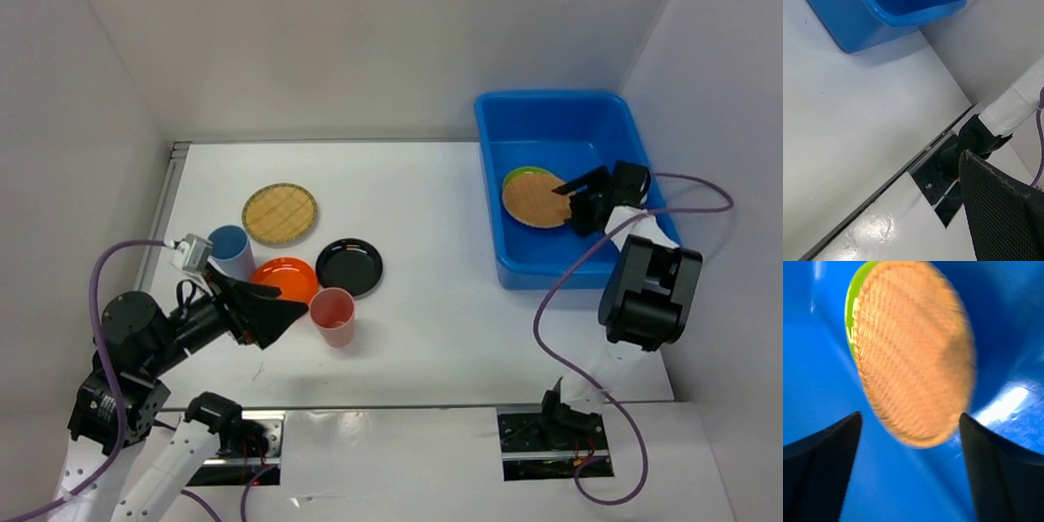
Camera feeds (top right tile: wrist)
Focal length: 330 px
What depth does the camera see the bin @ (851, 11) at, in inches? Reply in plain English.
Along the camera's viewing axis, the bin @ (851, 11) is 22.4in out.

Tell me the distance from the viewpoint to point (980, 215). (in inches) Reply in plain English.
Measured from the camera, point (980, 215) is 4.7in away.

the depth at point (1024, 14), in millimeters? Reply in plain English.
In camera coordinates, point (1024, 14) has a depth of 776mm.

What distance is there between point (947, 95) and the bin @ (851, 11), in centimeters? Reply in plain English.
The distance from point (947, 95) to the bin @ (851, 11) is 35.5cm.

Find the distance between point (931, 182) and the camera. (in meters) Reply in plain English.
Seen from the camera, point (931, 182) lies at a depth of 0.647m.

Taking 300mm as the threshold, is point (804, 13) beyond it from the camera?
Yes.

